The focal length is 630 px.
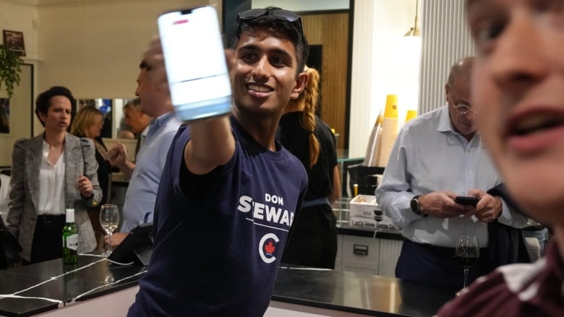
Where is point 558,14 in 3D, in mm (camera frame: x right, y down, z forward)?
(167, -87, 383)

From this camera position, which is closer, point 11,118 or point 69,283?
point 69,283

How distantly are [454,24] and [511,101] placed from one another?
284 centimetres

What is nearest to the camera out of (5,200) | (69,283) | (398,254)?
(69,283)

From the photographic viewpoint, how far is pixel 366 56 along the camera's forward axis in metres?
5.98

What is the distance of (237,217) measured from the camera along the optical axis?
1244 millimetres

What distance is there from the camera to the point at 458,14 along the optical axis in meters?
3.06

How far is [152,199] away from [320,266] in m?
1.11

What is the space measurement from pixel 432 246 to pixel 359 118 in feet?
11.9

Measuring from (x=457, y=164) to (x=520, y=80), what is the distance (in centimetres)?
219

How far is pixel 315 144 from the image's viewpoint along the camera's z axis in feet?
10.4

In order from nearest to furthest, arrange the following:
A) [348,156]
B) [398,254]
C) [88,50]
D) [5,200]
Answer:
[398,254], [5,200], [348,156], [88,50]

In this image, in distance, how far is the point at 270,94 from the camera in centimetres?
138

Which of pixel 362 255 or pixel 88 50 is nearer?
pixel 362 255

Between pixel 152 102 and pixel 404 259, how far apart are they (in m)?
1.19

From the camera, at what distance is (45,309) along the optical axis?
6.64 feet

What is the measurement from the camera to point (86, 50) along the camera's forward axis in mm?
8391

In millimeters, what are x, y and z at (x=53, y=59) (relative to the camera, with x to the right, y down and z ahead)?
(-3134, -1361, 8703)

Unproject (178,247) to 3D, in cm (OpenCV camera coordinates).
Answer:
(-20, 17, 125)

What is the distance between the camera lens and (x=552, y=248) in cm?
44

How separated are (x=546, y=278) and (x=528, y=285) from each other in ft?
0.09

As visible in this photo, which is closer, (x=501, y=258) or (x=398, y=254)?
(x=501, y=258)

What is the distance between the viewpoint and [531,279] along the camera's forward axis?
46cm
